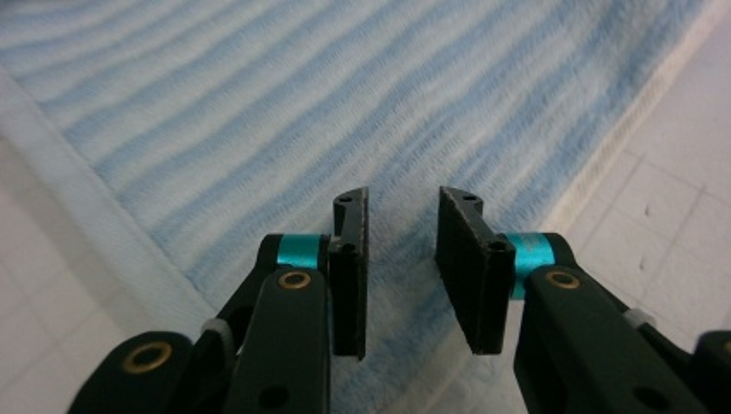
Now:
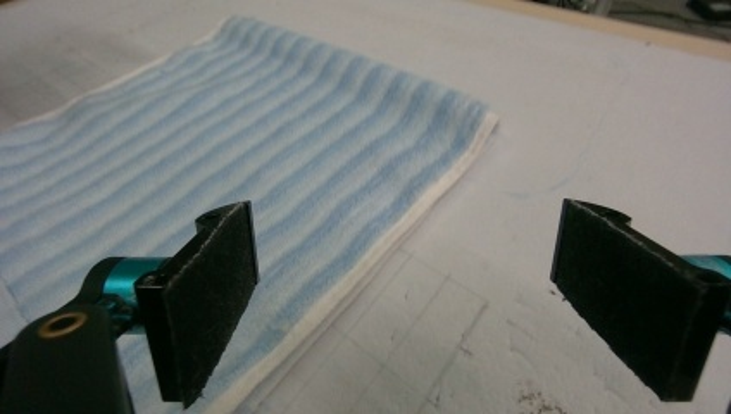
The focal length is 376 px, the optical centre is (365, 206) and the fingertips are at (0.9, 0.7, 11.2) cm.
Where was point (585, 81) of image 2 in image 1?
out of view
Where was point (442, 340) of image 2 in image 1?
[717, 274]
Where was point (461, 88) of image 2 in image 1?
out of view
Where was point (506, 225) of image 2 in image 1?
out of view
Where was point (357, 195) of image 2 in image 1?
[559, 75]
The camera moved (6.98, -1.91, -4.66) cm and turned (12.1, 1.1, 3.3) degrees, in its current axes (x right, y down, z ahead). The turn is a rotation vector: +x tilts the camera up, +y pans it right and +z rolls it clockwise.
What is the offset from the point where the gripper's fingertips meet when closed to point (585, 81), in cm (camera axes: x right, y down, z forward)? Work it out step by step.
Same point in image 1: out of view, so can't triangulate
Depth: about 25.6 cm
Right of the camera: about 15.1 cm
Down from the camera: about -8.6 cm
Offset = (right, down, depth) - fingertips = (15.1, -8.6, 25.6) - (0.9, 0.7, 11.2) = (14.2, -9.3, 14.4) cm
Between the fingers? no
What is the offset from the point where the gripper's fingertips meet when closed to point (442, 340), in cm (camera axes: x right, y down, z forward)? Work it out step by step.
Same point in image 1: (717, 274)
Lens distortion: small
With the camera's turn undone = (717, 274) rotated by (-12.1, -1.1, -3.3) degrees = (729, 337)
Shift in x = 729 - 442 = 287 px
Pixels from centre = 729 - 365 = 364 px
Depth = (focal length * move right - pixels from centre * move ahead) / shift = (376 * 6.98 - 364 * (-4.66)) / 287 = (2624.48 - (-1696.24)) / 287 = 4320.72 / 287 = 15.1 cm
Right of the camera = (x - centre x) * depth / focal length = (442 - 365) * 15.1 / 376 = 3.1 cm
Down from the camera = (y - centre y) * depth / focal length = (340 - 206) * 15.1 / 376 = 5.4 cm
Offset = (right, down, depth) - fingertips = (3.1, 5.4, 15.1) - (0.9, 0.7, 11.2) = (2.2, 4.7, 3.9) cm
Between the fingers? no
